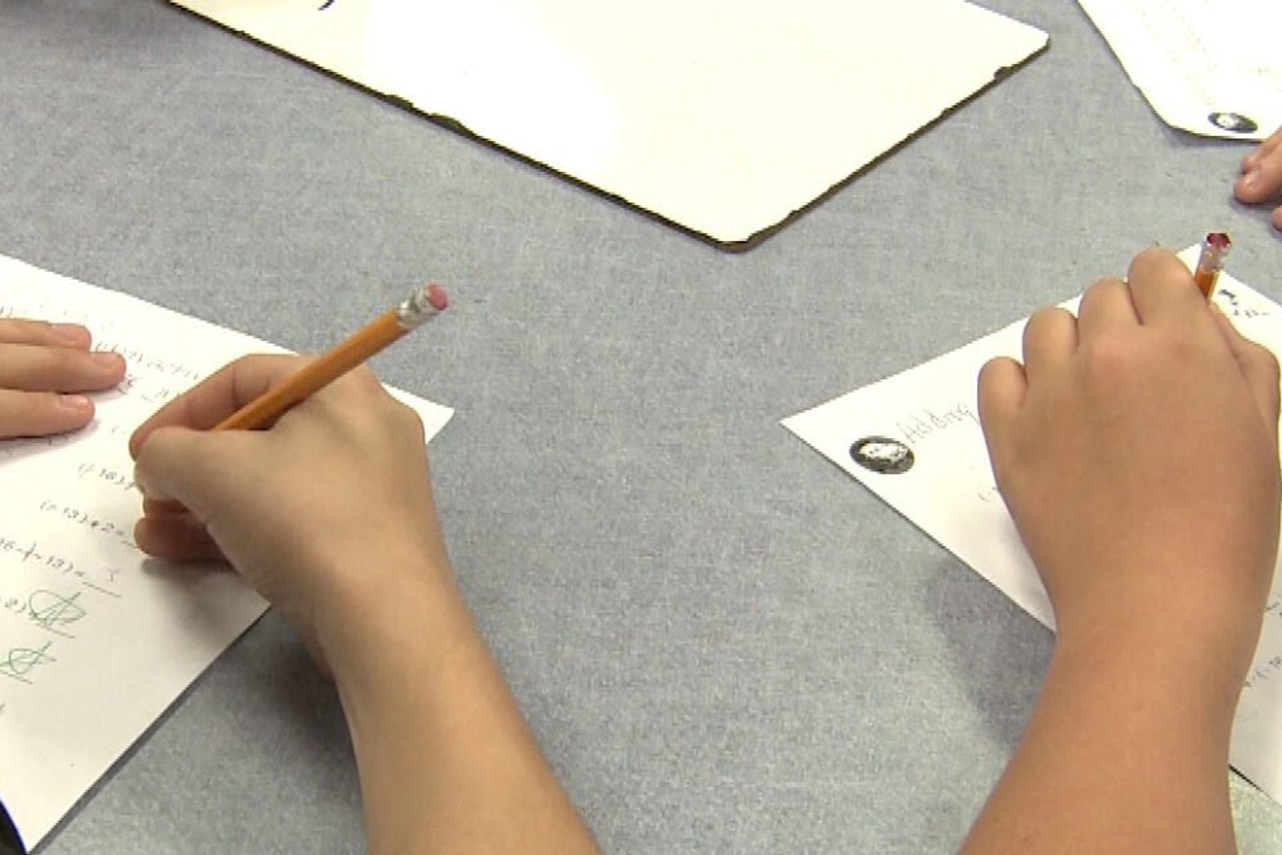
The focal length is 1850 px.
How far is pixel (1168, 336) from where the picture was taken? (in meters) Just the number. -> 0.67
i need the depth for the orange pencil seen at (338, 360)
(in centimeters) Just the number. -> 60
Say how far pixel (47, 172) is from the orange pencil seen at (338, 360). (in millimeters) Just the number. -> 265
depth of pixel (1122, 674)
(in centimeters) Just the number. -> 59
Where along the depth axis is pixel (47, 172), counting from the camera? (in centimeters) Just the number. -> 79
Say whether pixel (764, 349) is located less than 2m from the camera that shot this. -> Yes
